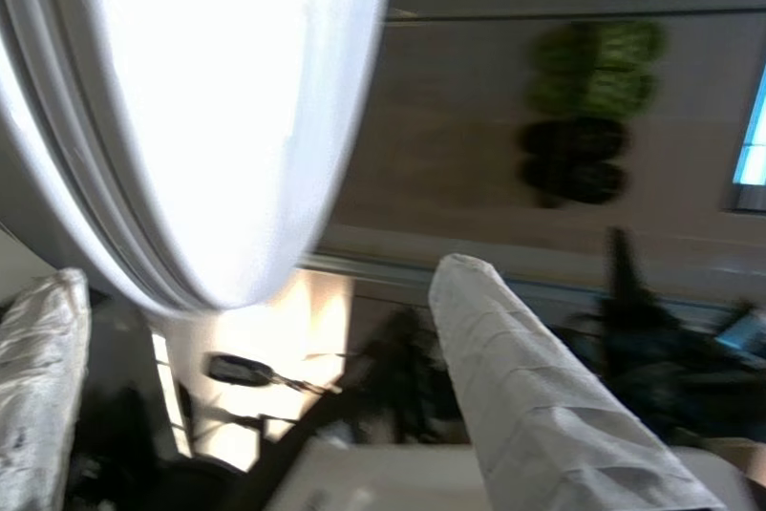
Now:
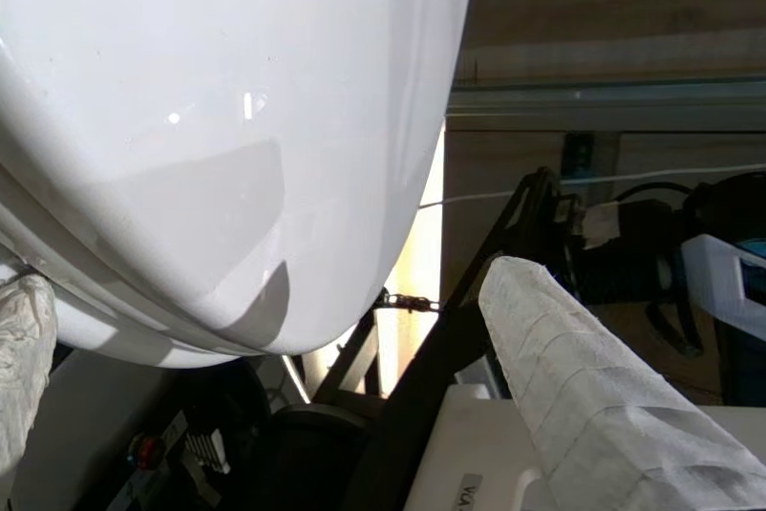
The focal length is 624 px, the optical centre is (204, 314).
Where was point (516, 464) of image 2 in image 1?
[353, 485]
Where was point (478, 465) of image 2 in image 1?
[325, 486]
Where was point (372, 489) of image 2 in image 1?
[237, 504]
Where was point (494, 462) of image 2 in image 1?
[337, 483]
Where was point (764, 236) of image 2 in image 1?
hidden
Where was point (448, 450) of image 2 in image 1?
[303, 476]
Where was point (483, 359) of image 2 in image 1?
[341, 421]
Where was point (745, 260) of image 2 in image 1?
hidden
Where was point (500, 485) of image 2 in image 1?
[339, 498]
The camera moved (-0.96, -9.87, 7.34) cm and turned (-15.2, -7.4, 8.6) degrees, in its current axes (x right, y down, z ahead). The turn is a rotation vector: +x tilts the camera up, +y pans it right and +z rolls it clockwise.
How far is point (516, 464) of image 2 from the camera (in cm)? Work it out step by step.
Same point in image 1: (353, 485)
Lens distortion: small
With the camera's turn undone = (353, 485) rotated by (15.2, 7.4, -8.6) degrees = (447, 289)
Parallax in y = 289 - 464 = -175 px
Pixels from centre = 289 - 314 = -25 px
Depth = (focal length · move down - pixels from centre · move ahead) / parallax = (624 · (-9.87) - (-25) · 7.34) / (-175) = (-6158.88 - (-183.5)) / (-175) = -5975.38 / (-175) = 34.1 cm
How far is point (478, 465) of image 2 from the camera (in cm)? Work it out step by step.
Same point in image 1: (325, 486)
Lens distortion: small
With the camera's turn undone = (325, 486) rotated by (15.2, 7.4, -8.6) degrees = (418, 294)
Parallax in y = 294 - 465 = -171 px
Pixels from centre = 294 - 314 = -20 px
Depth = (focal length · move down - pixels from centre · move ahead) / parallax = (624 · (-9.87) - (-20) · 7.34) / (-171) = (-6158.88 - (-146.8)) / (-171) = -6012.08 / (-171) = 35.2 cm
